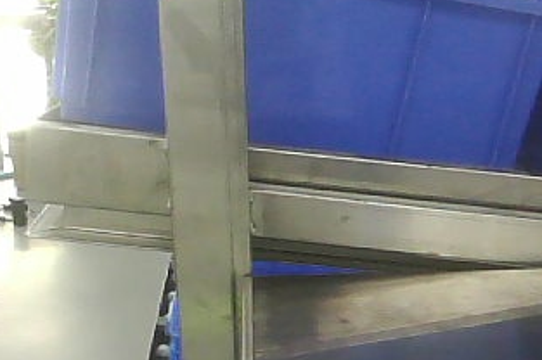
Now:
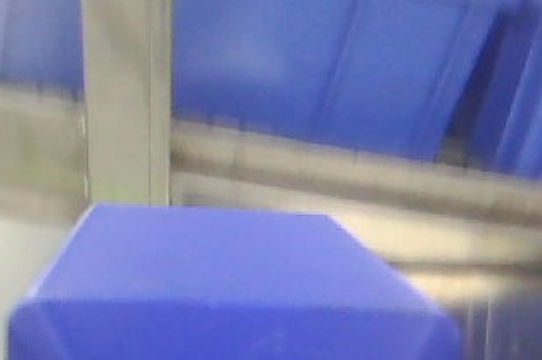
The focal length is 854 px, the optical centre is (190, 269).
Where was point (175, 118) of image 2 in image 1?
[251, 141]
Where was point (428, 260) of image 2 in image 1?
[517, 263]
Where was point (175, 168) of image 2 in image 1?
[254, 181]
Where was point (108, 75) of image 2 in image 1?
[187, 92]
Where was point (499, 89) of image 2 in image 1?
out of view
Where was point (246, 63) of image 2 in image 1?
[316, 94]
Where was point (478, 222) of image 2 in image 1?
out of view
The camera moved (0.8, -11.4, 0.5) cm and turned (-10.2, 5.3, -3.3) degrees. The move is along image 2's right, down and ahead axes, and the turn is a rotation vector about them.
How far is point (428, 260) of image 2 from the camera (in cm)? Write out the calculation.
Match in image 1: (517, 263)
Lens distortion: small
With the camera's turn undone = (517, 263) rotated by (10.2, -5.3, 3.3) degrees = (437, 128)
Disparity in y = 128 − 260 = -132 px
Pixels from centre = 128 − 269 = -141 px
Depth = (focal length × move down − pixels from centre × move ahead) ÷ disparity = (854 × (-11.4) − (-141) × 0.5) ÷ (-132) = (-9735.6 − (-70.5)) ÷ (-132) = -9665.1 ÷ (-132) = 73.2 cm
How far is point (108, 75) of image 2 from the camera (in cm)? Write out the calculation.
Match in image 1: (187, 92)
Lens distortion: small
With the camera's turn undone = (187, 92) rotated by (10.2, -5.3, 3.3) degrees = (121, -78)
Disparity in y = -78 − 75 = -153 px
Pixels from centre = -78 − 269 = -347 px
Depth = (focal length × move down − pixels from centre × move ahead) ÷ disparity = (854 × (-11.4) − (-347) × 0.5) ÷ (-153) = (-9735.6 − (-173.5)) ÷ (-153) = -9562.1 ÷ (-153) = 62.5 cm
